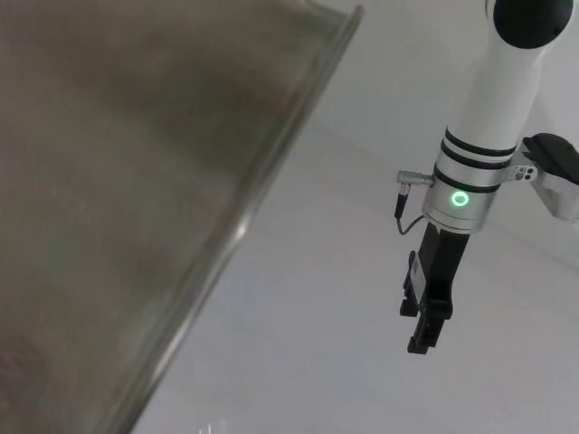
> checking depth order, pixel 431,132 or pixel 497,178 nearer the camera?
pixel 497,178
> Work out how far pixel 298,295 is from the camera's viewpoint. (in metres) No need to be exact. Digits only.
0.80
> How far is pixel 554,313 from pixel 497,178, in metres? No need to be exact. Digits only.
0.47
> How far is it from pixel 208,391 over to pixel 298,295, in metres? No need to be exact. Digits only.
0.19
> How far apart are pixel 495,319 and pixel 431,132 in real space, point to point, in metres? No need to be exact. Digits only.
0.33
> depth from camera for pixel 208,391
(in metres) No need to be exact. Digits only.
0.69
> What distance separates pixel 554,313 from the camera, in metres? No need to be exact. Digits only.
0.86
